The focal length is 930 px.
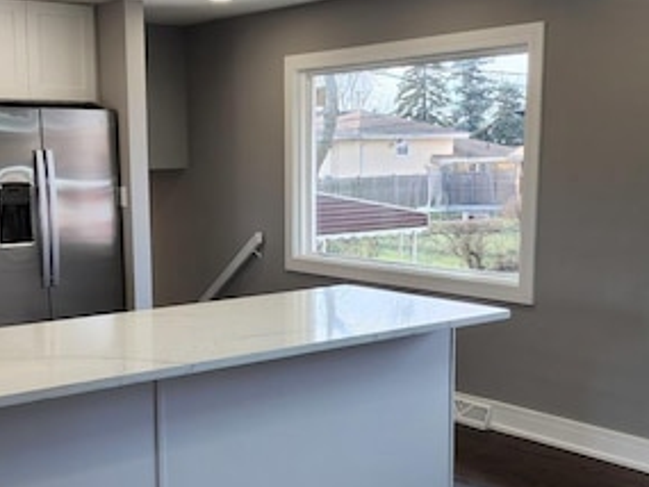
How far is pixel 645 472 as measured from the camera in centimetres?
432

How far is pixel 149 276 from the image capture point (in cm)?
585

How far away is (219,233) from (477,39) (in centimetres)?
260

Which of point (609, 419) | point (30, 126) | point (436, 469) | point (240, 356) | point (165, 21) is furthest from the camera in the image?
point (165, 21)

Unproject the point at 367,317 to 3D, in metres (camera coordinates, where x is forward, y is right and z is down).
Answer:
(3.31, 0.15, 0.26)

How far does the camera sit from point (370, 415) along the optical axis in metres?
3.38

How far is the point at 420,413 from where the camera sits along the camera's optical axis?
3.56m

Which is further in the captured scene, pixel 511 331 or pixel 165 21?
pixel 165 21

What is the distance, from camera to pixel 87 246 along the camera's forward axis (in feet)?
18.3

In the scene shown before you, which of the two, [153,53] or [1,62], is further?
[153,53]

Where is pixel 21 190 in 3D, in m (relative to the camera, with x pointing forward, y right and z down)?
(5.30, -1.73, -0.30)

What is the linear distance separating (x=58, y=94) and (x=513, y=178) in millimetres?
2756

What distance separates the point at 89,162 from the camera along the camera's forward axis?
5570 mm

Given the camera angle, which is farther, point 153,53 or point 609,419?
point 153,53

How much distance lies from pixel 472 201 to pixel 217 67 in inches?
92.6

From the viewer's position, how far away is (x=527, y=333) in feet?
15.9

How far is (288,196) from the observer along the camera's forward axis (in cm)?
618

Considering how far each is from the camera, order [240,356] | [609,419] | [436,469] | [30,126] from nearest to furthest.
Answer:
1. [240,356]
2. [436,469]
3. [609,419]
4. [30,126]

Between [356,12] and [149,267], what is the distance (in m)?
2.00

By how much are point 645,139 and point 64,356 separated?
284 centimetres

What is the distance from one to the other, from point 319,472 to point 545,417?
1.92 m

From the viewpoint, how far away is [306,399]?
10.5 ft

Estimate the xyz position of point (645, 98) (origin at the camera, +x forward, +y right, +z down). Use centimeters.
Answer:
(427, 143, -64)
